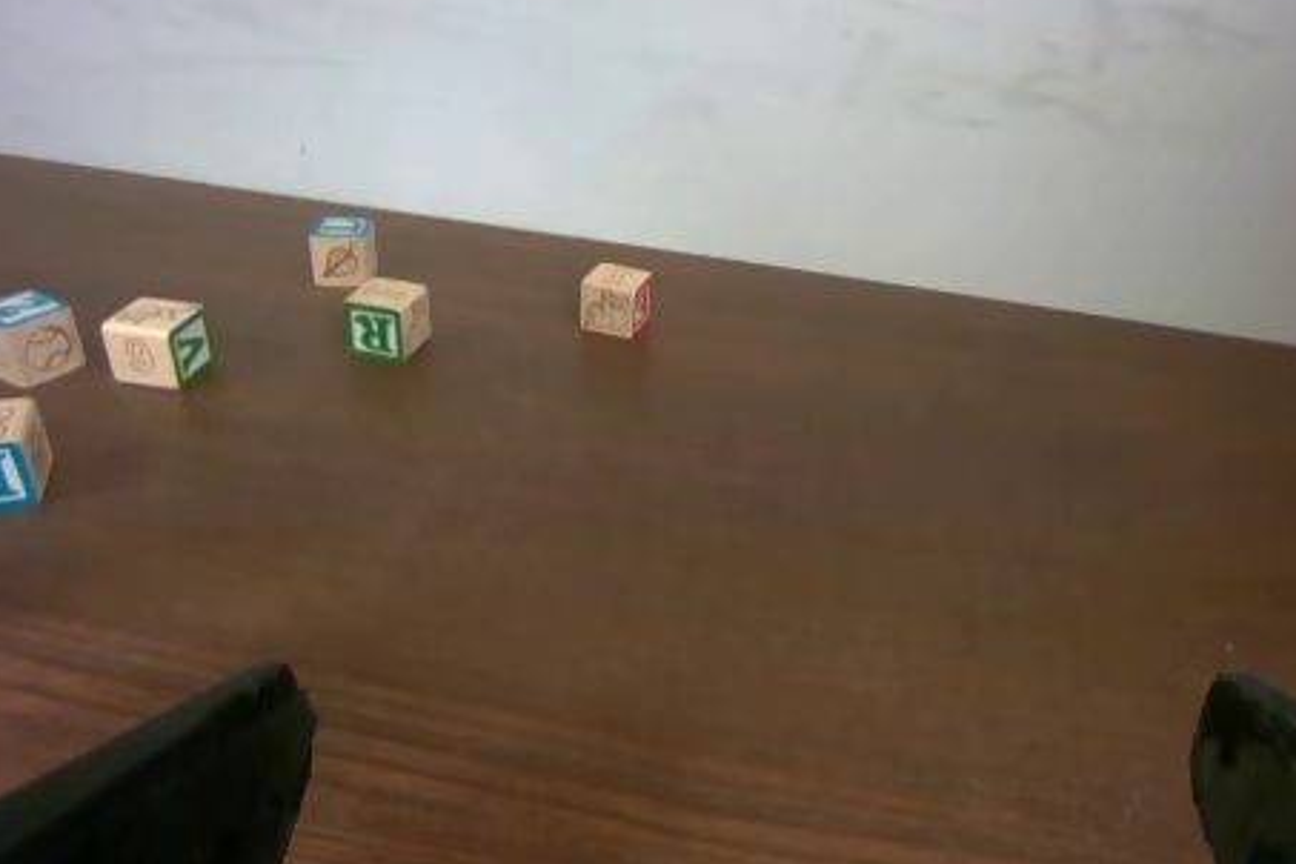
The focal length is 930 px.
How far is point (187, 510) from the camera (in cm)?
35.5
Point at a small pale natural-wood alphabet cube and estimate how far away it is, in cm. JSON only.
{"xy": [21, 324], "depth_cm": 40.1}
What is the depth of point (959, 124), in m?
0.57
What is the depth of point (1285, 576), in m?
0.40
